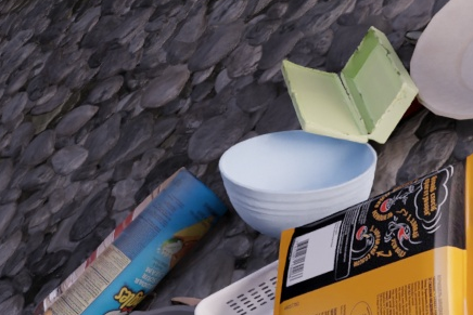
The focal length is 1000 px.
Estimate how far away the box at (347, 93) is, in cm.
102.5
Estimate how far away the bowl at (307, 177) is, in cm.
95.7
